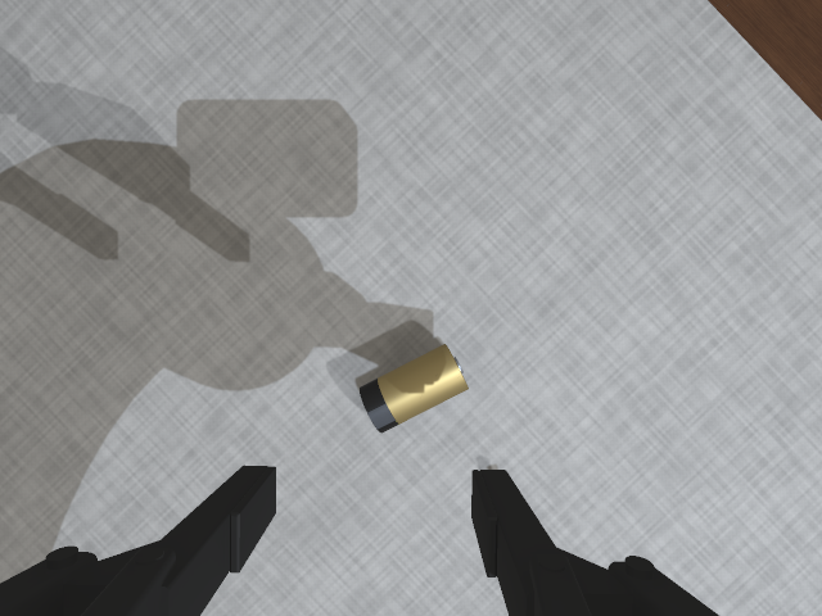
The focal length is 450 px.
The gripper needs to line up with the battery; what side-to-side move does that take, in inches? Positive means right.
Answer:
+0.4
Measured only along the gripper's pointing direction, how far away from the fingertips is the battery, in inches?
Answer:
3.7
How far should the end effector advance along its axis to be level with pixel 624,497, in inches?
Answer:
4.6
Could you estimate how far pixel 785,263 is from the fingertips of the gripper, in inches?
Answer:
10.0
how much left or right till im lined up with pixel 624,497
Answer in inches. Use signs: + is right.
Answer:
+5.0
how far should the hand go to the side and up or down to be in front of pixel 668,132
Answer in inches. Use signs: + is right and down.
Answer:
+5.8, -5.6
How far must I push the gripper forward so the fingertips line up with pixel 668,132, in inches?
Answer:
4.8
